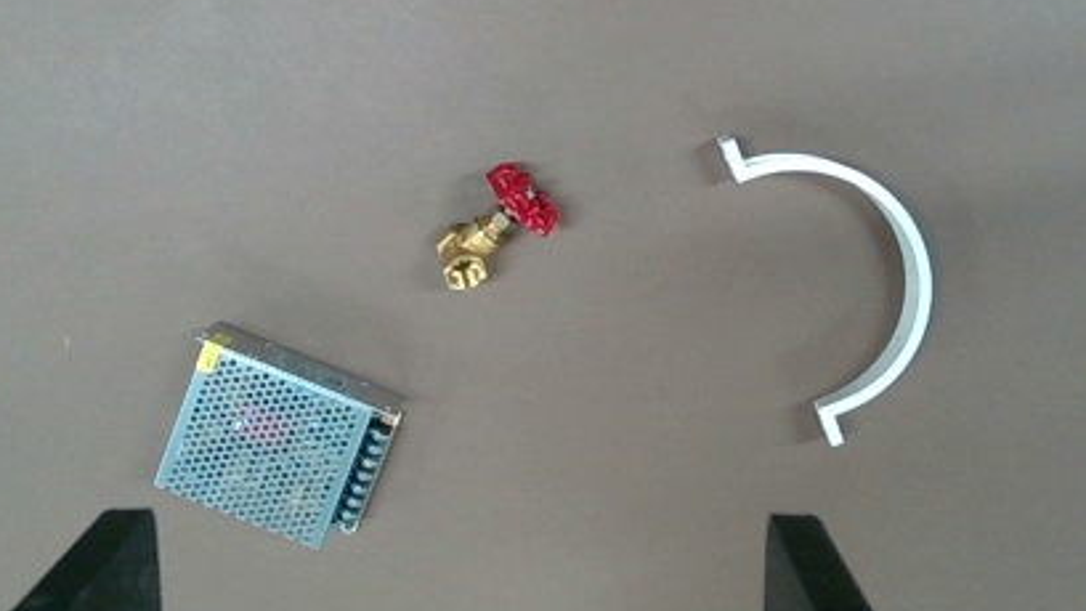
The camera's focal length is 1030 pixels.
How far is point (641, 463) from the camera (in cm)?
65.2
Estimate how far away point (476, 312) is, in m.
0.645
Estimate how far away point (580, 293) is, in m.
0.641
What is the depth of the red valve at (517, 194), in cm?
60.6
